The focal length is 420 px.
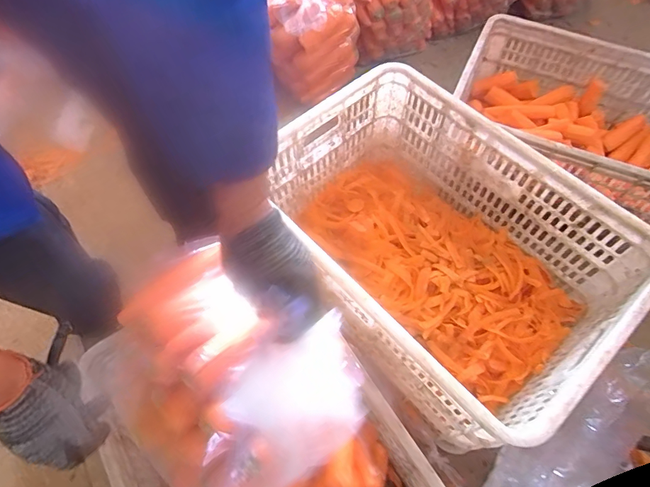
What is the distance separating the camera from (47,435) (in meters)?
0.40

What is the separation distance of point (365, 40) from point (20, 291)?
1.01 meters

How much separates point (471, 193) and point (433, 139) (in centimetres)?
14.2

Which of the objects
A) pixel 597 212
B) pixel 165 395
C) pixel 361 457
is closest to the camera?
pixel 165 395

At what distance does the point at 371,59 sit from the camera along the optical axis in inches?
48.78

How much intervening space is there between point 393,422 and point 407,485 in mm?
227

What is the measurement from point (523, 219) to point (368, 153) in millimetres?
389

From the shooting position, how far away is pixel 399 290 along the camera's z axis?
2.761ft

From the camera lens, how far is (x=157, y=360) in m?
0.51

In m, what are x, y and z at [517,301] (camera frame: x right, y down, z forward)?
(0.387, 0.116, 0.835)

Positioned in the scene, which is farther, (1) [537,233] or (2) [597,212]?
(1) [537,233]

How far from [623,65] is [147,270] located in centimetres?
123.0

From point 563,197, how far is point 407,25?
679 millimetres

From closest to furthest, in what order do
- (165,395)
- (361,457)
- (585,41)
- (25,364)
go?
1. (25,364)
2. (165,395)
3. (361,457)
4. (585,41)

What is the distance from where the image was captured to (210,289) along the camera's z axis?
570mm

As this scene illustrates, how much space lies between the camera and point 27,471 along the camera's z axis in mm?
810

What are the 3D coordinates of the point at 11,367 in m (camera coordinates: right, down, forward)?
(-0.291, 0.115, 0.391)

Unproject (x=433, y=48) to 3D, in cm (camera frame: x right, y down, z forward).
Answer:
(34.5, -62.0, 132.0)

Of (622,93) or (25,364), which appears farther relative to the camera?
(622,93)

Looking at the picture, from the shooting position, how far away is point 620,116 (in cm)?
105.5

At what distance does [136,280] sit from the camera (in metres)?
1.06

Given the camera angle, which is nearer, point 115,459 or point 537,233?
point 115,459

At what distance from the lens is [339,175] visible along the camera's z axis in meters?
0.99
